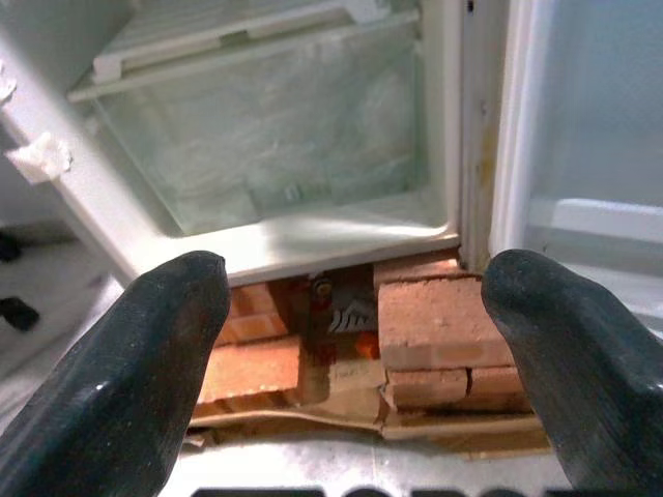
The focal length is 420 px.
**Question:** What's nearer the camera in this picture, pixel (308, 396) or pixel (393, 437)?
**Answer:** pixel (393, 437)

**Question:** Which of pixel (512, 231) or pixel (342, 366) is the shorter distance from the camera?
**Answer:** pixel (512, 231)

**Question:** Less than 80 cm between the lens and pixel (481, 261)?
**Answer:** yes

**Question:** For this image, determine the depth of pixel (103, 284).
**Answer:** 93.4 cm

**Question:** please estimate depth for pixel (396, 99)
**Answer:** 47.7 cm

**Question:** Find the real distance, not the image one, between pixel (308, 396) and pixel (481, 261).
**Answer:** 33.6 cm

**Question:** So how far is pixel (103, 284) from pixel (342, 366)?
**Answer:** 60.0 cm

